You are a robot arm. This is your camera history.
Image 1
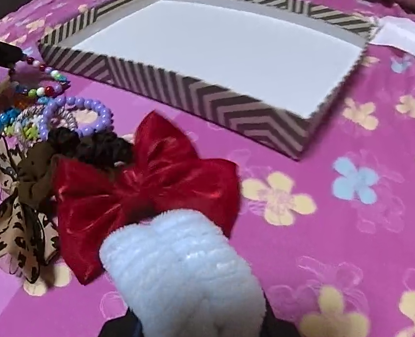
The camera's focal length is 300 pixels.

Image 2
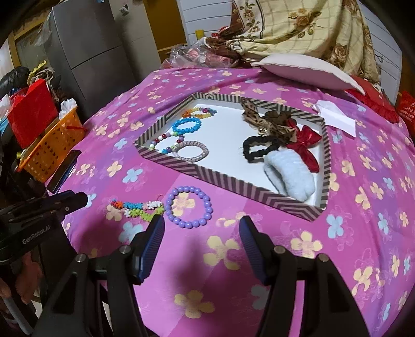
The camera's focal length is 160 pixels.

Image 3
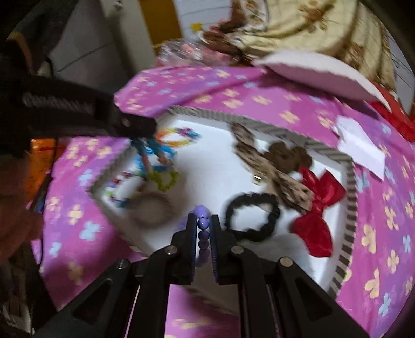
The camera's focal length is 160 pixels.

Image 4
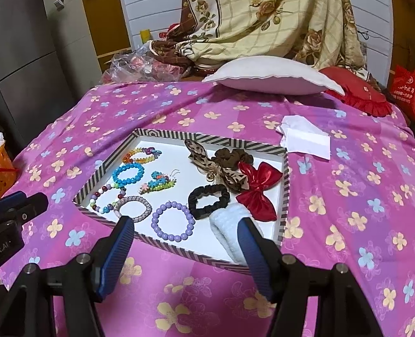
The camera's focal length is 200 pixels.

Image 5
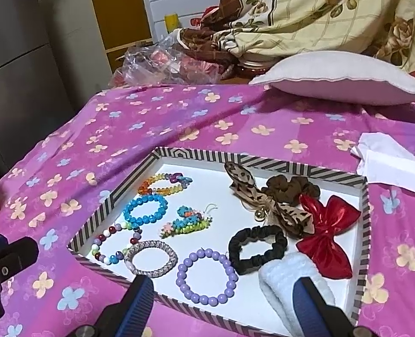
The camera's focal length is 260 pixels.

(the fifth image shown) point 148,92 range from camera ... 84.1 centimetres.
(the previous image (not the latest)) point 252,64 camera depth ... 51.5 centimetres.
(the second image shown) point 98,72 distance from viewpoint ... 87.8 centimetres.
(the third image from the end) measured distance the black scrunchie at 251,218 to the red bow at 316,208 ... 7.7 centimetres.
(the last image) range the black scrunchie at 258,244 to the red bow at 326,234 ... 8.0 centimetres.
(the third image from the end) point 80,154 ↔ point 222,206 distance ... 38.0 centimetres.
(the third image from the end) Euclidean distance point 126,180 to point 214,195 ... 14.6 centimetres.
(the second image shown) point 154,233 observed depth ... 9.2 centimetres.
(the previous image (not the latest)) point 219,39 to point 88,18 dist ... 103.9 centimetres.
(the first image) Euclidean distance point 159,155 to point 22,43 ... 41.8 centimetres.
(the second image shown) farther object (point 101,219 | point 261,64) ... Point 261,64.
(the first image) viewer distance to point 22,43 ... 40.2 centimetres.
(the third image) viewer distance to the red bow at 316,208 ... 13.7 centimetres.
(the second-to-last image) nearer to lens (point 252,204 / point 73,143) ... Point 252,204.
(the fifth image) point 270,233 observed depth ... 28.2 centimetres.
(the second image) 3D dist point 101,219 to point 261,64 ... 59.6 centimetres.
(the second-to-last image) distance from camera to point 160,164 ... 38.2 centimetres.
